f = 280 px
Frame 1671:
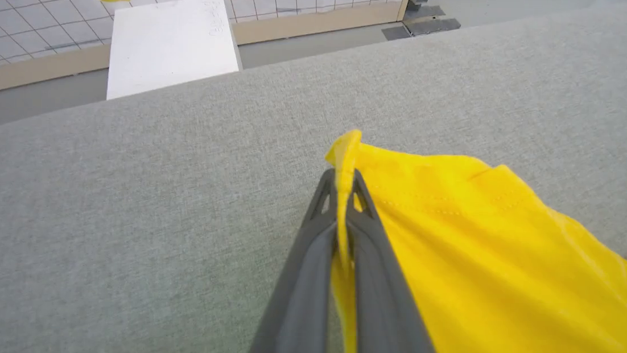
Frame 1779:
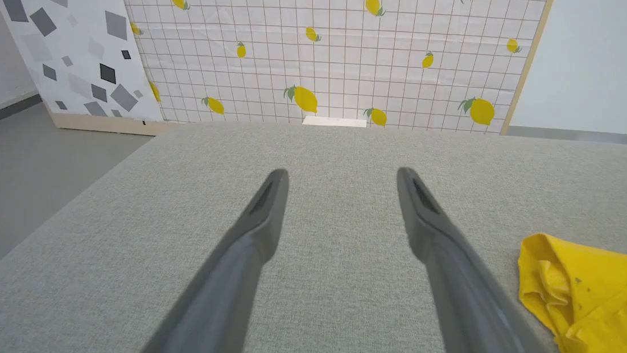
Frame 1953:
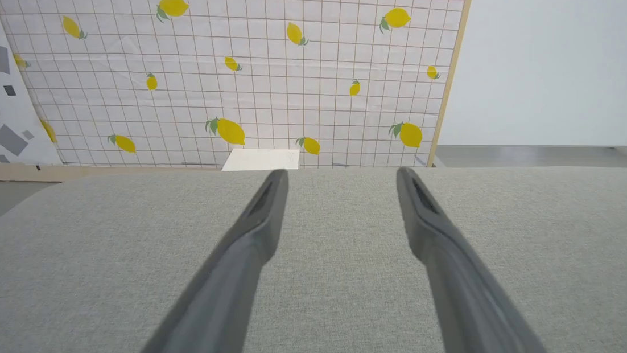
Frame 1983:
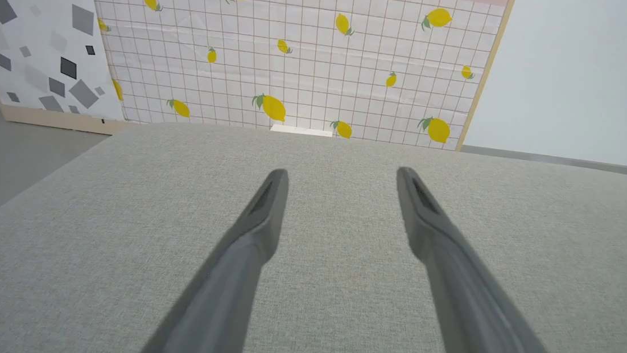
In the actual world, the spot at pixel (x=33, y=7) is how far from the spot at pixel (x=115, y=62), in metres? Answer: 0.293
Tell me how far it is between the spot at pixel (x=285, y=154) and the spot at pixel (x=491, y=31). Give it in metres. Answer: 0.781
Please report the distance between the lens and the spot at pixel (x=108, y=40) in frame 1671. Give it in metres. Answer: 0.597
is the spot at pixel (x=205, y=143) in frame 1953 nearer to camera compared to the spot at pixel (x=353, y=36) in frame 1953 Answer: no
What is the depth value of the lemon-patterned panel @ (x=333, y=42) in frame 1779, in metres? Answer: 0.808
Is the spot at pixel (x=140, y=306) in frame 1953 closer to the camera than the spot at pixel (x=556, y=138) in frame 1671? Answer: no
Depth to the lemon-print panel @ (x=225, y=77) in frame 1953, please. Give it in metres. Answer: 0.794
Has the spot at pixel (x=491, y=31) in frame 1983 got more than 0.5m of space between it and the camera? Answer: yes
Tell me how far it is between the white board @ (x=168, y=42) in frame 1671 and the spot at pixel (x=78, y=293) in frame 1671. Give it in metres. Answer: 0.511
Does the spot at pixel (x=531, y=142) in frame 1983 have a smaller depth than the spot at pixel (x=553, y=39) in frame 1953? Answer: no
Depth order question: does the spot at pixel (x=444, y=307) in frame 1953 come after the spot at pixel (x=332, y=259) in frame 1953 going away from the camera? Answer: no
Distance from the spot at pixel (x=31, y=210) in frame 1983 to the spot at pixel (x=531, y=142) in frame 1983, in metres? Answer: 1.469
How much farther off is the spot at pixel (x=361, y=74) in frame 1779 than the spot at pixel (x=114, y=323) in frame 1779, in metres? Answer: 0.641
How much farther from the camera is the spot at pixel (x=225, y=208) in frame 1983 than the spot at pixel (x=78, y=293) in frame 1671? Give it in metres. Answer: 0.163
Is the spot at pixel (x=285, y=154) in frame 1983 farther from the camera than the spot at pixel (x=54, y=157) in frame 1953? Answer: no
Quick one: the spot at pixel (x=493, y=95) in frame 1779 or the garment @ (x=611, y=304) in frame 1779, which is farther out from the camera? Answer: spot at pixel (x=493, y=95) in frame 1779
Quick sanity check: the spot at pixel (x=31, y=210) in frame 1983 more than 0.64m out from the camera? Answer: no
